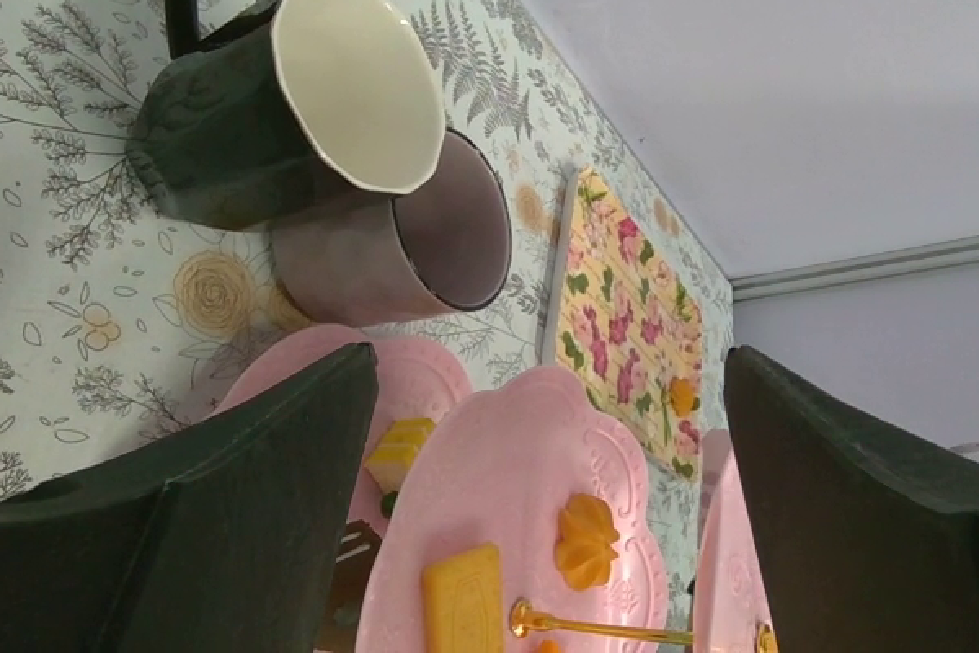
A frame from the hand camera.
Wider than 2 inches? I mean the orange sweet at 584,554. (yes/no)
no

